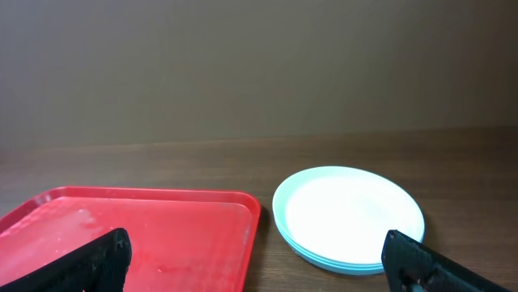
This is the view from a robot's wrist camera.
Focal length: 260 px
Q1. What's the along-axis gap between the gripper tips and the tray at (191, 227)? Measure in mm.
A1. 217

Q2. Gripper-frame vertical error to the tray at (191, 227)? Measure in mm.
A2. down: 189

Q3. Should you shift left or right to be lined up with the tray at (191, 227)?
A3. left

